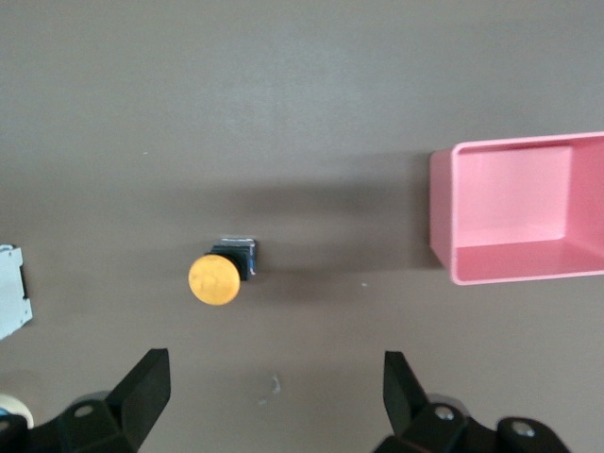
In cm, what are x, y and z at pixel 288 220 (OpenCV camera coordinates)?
(-1.5, -0.7, 34.1)

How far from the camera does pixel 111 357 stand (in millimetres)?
370

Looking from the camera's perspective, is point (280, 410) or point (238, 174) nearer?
point (238, 174)

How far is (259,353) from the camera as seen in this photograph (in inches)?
14.61

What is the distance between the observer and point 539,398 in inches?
15.22

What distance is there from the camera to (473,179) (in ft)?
1.094

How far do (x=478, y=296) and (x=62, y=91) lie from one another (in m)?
0.428

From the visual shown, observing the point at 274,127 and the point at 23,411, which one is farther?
the point at 23,411

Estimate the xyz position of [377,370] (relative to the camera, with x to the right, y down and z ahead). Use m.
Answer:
(0.075, 0.148, 0.377)

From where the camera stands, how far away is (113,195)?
33.4 centimetres

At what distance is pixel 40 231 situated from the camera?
0.340 metres

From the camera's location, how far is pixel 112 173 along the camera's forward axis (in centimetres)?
32.9

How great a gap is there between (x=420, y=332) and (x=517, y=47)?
0.275 meters

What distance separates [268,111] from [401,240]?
0.170 metres

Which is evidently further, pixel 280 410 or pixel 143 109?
pixel 280 410

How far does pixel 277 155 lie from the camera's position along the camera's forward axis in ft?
1.075

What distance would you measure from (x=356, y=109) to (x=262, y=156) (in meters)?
0.092

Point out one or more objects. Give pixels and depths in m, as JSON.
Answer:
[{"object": "pink box", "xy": [516, 209], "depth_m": 0.340}, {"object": "yellow button", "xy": [213, 279], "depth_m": 0.269}]
